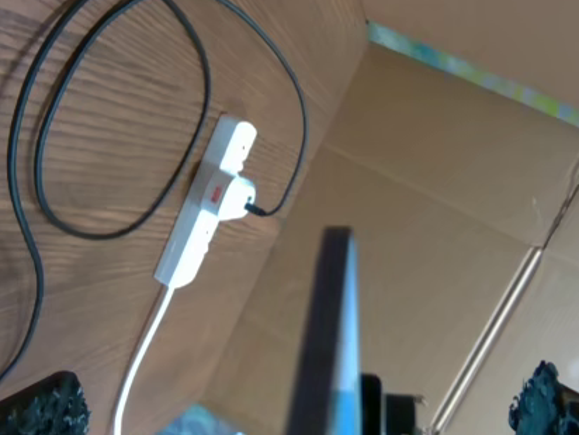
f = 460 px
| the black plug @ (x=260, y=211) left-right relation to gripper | Left |
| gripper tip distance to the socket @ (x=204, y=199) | 41.2 cm |
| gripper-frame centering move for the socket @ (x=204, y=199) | Left: 11.3 cm and down: 10.7 cm |
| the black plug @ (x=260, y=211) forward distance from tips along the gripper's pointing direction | 39.8 cm |
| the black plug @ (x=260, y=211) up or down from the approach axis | Down |
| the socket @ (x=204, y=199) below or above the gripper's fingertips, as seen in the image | Above |
